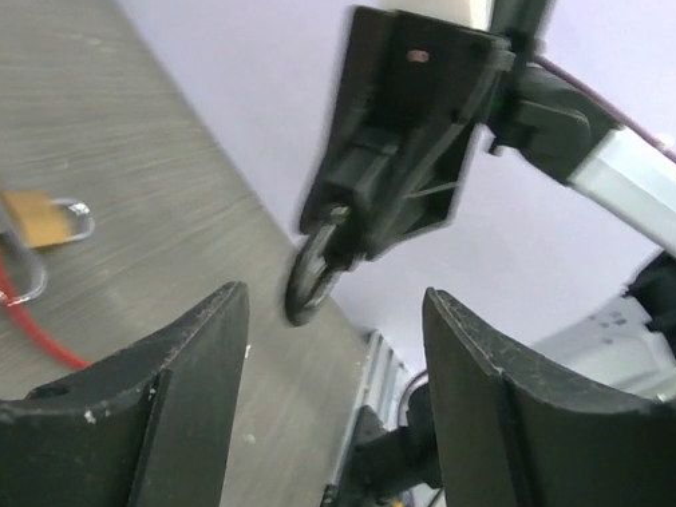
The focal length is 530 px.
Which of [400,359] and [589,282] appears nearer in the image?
[589,282]

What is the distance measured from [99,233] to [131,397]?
43.0 centimetres

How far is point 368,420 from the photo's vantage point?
661 millimetres

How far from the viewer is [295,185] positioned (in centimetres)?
82.9

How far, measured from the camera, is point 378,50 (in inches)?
10.24

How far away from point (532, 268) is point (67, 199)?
25.30 inches

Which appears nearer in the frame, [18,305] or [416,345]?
[18,305]

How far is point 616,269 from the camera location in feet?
2.565

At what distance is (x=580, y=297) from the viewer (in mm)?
804

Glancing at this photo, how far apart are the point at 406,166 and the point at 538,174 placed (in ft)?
1.916

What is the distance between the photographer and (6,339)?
1.094ft

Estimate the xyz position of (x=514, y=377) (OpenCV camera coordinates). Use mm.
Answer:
(27, 19, 82)

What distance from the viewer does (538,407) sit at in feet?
0.212

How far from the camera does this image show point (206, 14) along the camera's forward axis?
2.542 feet

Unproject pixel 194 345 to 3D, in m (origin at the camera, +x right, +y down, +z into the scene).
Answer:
(-0.026, 0.017, 0.097)

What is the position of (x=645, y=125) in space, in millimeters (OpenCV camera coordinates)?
(426, -178, 711)

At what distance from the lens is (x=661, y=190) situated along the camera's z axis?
38.7cm

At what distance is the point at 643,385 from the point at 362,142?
38.6 cm

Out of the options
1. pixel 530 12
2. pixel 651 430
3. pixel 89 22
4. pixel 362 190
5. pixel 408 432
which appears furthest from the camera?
pixel 89 22

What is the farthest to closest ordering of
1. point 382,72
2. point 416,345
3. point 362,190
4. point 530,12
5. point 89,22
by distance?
point 416,345, point 89,22, point 530,12, point 382,72, point 362,190

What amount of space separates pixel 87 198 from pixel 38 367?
179 millimetres

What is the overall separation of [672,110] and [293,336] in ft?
1.942

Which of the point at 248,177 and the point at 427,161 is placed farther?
the point at 248,177
